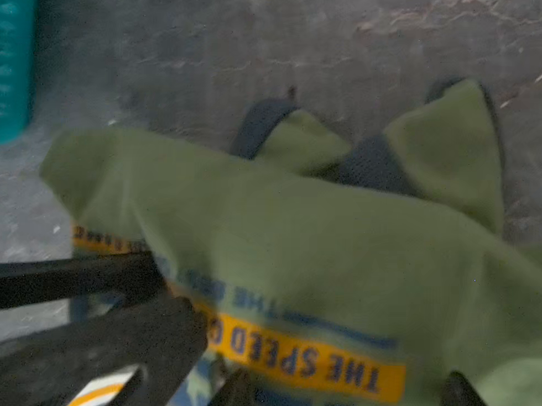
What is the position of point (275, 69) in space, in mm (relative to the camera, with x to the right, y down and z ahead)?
(3, -58, 171)

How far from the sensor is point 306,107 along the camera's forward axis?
0.165 meters

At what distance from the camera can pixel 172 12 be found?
0.646 feet

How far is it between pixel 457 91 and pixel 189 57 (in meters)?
0.131

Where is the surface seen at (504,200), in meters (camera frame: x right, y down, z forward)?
(0.089, -0.001, 0.128)

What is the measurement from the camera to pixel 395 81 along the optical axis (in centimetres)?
14.4

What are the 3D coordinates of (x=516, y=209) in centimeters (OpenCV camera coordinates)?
(9.3, 0.3, 12.6)

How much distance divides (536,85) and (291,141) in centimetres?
9.8

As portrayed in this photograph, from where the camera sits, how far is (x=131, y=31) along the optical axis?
212mm

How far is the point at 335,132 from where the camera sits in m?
0.159

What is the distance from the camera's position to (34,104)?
25.3 cm

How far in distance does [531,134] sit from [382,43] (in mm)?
68

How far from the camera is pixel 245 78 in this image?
179 millimetres

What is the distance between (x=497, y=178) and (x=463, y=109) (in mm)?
27

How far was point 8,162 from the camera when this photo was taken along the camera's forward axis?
0.270 metres

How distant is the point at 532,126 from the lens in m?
0.120

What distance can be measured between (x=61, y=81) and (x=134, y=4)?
2.56 inches
